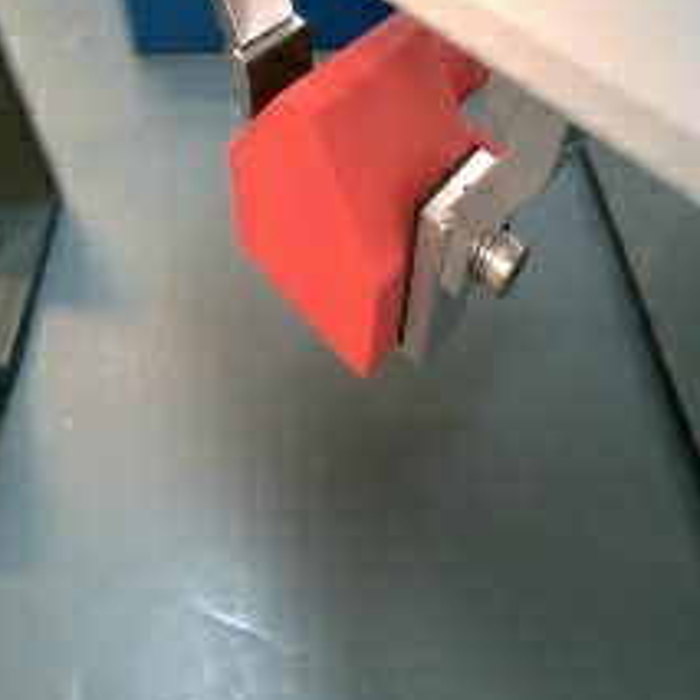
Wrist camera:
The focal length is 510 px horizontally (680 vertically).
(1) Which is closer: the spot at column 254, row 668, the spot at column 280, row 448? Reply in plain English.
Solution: In this photo, of the spot at column 254, row 668 and the spot at column 280, row 448, the one closer to the camera is the spot at column 254, row 668.
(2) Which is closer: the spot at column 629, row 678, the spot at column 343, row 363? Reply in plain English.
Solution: In this photo, of the spot at column 629, row 678 and the spot at column 343, row 363, the one closer to the camera is the spot at column 629, row 678.
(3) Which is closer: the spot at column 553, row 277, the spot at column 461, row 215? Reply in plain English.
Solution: In this photo, of the spot at column 553, row 277 and the spot at column 461, row 215, the one closer to the camera is the spot at column 461, row 215.
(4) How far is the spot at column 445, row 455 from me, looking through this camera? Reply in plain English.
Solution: From the look of it, the spot at column 445, row 455 is 0.185 metres from the camera.
